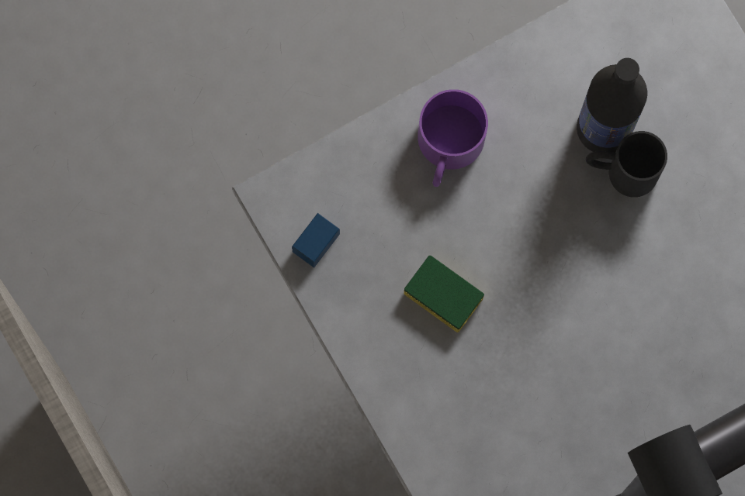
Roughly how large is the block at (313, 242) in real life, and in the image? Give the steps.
True span ≈ 6.2 cm
Opposite edges: (302, 258), (329, 222)
Apparent span = √((329 − 302)² + (258 − 222)²) = 45 px
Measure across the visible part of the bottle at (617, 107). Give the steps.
True span ≈ 7.4 cm
Opposite edges: (586, 95), (639, 115)
Apparent span = √((639 − 586)² + (115 − 95)²) = 57 px
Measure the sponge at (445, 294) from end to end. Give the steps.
True span ≈ 9.2 cm
Opposite edges: (415, 273), (471, 313)
Apparent span = √((471 − 415)² + (313 − 273)²) = 69 px
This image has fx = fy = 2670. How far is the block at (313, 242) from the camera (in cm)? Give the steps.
Depth = focal length × true span / apparent span = 2670 × 6.2 / 45 = 367.9 cm
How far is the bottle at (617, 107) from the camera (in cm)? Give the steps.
Depth = focal length × true span / apparent span = 2670 × 7.4 / 57 = 346.6 cm
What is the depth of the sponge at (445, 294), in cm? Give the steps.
Depth = focal length × true span / apparent span = 2670 × 9.2 / 69 = 356.0 cm
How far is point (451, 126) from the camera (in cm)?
363.8
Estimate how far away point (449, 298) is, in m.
3.562
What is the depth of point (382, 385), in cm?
357.1
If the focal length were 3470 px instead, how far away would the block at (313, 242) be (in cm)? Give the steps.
Depth = focal length × true span / apparent span = 3470 × 6.2 / 45 = 478.1 cm
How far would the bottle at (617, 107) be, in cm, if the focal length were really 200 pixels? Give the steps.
Depth = focal length × true span / apparent span = 200 × 7.4 / 57 = 26.0 cm
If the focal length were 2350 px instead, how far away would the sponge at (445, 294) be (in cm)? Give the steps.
Depth = focal length × true span / apparent span = 2350 × 9.2 / 69 = 313.3 cm
